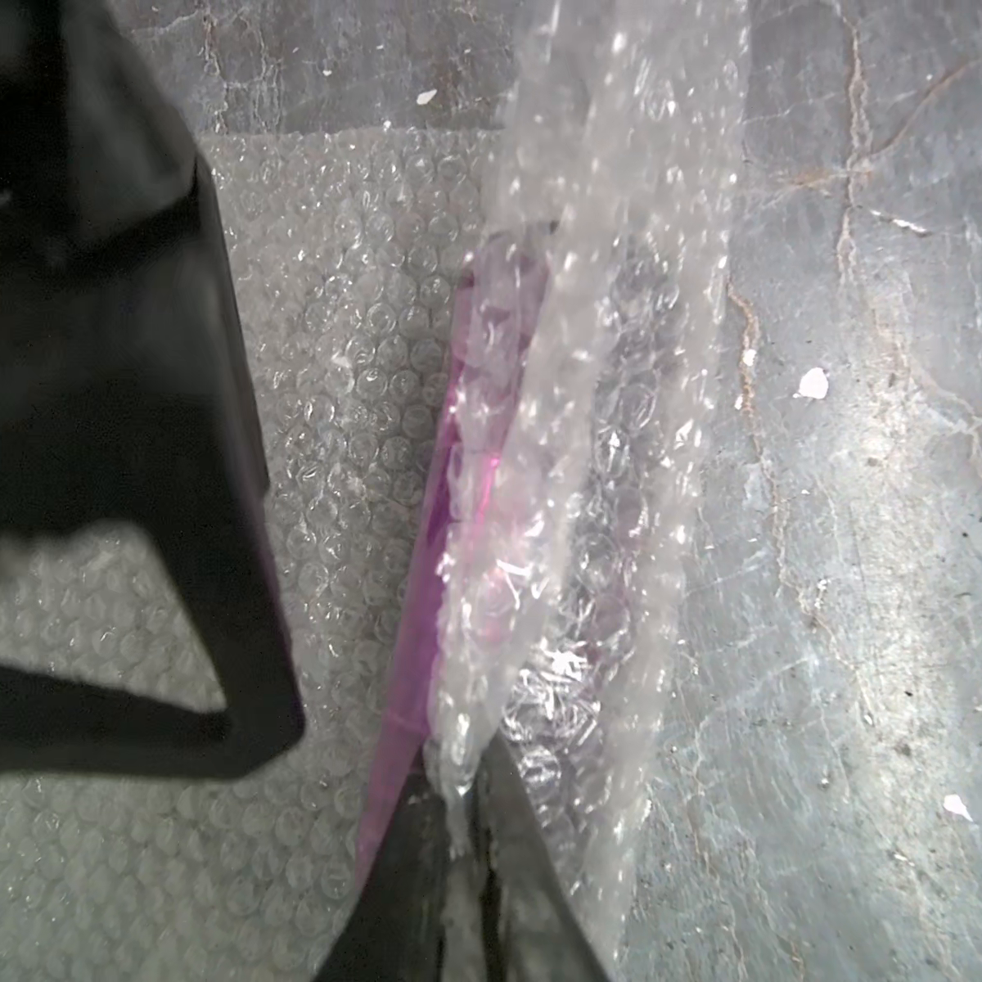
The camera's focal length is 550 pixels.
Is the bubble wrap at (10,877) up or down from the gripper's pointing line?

down

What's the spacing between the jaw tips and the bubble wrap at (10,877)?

18.2 centimetres

